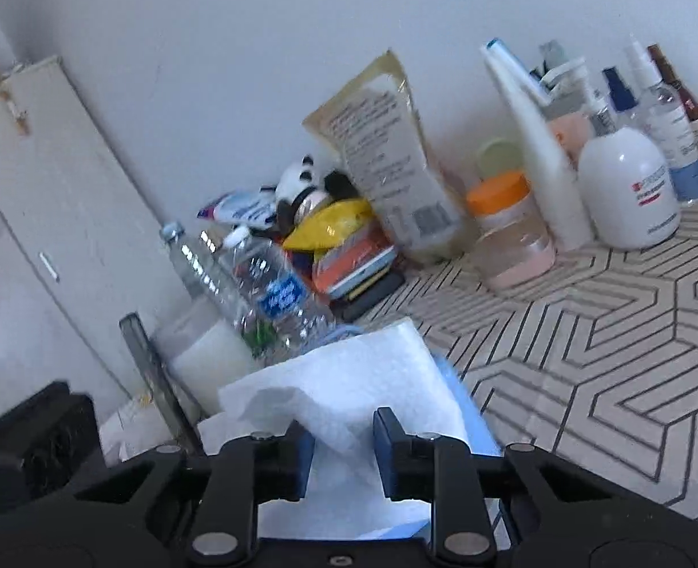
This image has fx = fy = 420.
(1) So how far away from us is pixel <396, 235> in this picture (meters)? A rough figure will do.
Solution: Roughly 0.48m.
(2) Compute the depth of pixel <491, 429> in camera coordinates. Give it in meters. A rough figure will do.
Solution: Roughly 0.22m.
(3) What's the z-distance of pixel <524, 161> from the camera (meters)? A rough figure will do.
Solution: About 0.32m from the camera.
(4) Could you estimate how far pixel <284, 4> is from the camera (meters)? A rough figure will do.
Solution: Roughly 0.54m from the viewpoint.
